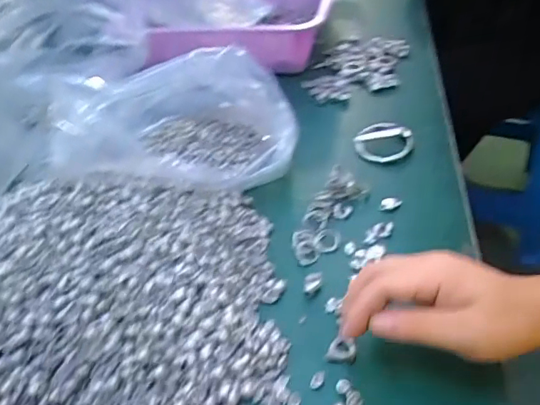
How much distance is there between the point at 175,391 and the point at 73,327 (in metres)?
0.09

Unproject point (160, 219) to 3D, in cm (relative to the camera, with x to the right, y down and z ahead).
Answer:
(-9.6, 1.5, 44.5)

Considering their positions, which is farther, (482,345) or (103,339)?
(103,339)

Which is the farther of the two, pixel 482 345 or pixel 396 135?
pixel 396 135

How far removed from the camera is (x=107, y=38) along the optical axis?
0.64 meters

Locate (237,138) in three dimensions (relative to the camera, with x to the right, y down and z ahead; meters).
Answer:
(-0.036, -0.072, 0.570)

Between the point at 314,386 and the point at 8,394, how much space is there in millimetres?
211

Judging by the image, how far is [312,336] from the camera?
0.39m

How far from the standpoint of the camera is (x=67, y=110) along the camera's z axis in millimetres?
445

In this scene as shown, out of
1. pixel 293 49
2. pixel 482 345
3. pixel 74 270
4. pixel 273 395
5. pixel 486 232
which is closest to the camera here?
pixel 482 345

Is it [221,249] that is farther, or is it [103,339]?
[221,249]

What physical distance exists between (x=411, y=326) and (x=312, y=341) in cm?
9.7

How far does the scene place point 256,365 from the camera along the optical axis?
14.57 inches

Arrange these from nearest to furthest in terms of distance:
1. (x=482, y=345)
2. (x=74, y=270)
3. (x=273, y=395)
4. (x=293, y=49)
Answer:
1. (x=482, y=345)
2. (x=273, y=395)
3. (x=74, y=270)
4. (x=293, y=49)

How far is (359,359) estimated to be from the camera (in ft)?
1.20

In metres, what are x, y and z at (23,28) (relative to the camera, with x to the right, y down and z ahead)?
(-0.324, -0.229, 0.667)

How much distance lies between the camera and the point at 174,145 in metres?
0.56

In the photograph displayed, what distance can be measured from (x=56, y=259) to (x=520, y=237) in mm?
1126

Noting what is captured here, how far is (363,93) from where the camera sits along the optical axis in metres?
0.62

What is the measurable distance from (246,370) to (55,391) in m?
0.14

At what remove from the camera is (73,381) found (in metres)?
0.36

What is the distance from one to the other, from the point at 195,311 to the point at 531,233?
1085mm

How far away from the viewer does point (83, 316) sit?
0.38 m
